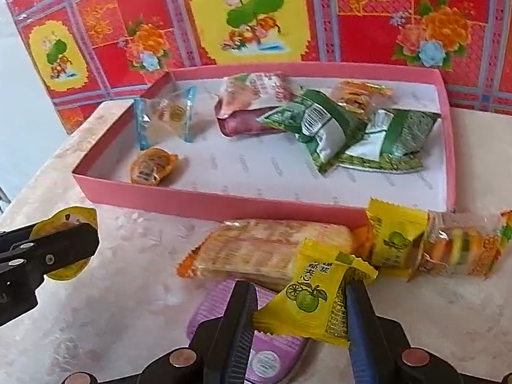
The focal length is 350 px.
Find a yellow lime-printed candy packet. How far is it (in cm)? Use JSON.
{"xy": [398, 227], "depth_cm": 16.7}
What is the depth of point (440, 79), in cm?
26.8
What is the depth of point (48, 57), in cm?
36.8
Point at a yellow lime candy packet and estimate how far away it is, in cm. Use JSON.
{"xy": [308, 307], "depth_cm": 11.4}
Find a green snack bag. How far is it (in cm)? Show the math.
Position in the image: (392, 144)
Opposite edges: (387, 171), (390, 109)
Size in pixels = √((390 - 387)² + (171 - 109)²) = 62 px
Actual size ≈ 4.3 cm
Depth = focal length × actual size / size in pixels = 350 × 4.3 / 62 = 24.3 cm
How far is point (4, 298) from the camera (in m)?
0.09
